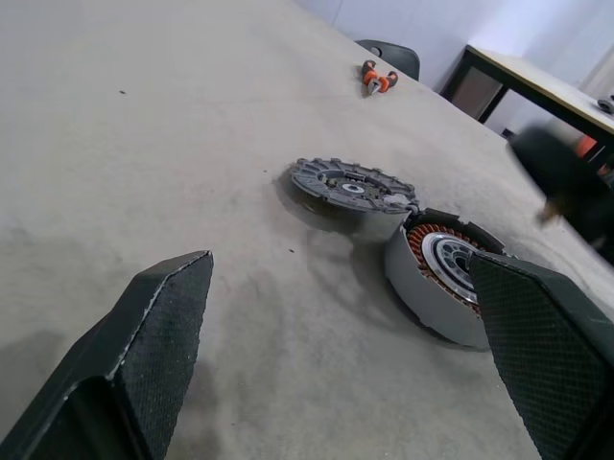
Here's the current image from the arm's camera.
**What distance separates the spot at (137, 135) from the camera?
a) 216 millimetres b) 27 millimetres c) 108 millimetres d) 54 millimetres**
a) 216 millimetres

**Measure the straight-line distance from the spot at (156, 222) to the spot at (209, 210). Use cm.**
2.8 centimetres.

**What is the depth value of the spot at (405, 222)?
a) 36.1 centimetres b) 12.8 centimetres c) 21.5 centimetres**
c) 21.5 centimetres

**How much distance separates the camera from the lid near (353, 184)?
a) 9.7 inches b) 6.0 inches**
a) 9.7 inches

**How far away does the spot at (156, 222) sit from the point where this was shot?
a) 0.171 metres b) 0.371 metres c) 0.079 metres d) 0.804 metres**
a) 0.171 metres

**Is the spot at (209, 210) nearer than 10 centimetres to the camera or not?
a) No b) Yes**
a) No

